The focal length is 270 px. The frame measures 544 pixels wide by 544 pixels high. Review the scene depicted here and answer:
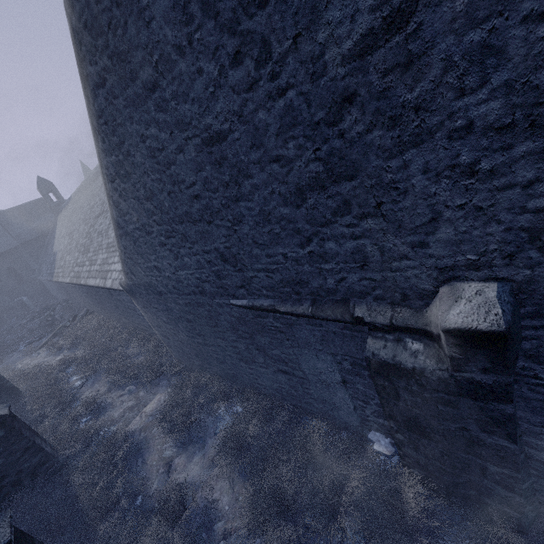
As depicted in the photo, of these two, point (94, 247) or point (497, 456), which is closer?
point (497, 456)

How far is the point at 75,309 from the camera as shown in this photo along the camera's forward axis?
2053 cm

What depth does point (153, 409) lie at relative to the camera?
739cm

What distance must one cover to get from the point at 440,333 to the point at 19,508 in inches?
343

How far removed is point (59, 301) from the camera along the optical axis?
2806 centimetres

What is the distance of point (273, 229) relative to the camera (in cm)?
314

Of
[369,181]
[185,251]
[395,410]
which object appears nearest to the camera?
[369,181]

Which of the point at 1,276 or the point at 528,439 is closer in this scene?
the point at 528,439

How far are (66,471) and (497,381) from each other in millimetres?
8769

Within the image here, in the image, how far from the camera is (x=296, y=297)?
3.59 meters

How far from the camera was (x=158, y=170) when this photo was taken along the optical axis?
376 centimetres

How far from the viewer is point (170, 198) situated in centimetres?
396

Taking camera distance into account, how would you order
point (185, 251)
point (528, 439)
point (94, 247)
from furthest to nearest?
1. point (94, 247)
2. point (185, 251)
3. point (528, 439)

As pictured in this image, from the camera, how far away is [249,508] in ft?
13.9

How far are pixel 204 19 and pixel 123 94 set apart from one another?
64.6 inches

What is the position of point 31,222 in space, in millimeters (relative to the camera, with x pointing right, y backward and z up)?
(-31478, -35531, 6496)

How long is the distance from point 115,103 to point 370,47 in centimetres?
330

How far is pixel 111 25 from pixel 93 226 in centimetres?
1502

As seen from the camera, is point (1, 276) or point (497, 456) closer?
point (497, 456)

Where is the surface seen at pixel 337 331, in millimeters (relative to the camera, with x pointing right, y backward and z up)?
(837, -3500, -771)

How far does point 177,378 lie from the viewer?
8.28 metres

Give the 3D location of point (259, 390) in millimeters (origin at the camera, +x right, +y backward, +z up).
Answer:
(-271, -5980, -2607)

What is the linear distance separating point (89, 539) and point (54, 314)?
22.4 meters
